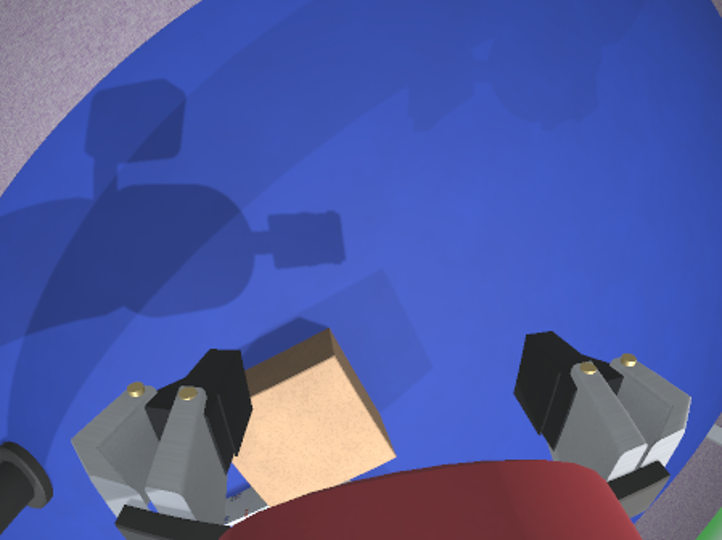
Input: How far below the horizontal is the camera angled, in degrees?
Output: 80 deg
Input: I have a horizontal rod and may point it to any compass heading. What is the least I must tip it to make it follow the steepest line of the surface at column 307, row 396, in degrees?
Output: 0 deg
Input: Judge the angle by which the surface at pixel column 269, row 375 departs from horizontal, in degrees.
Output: 90 deg
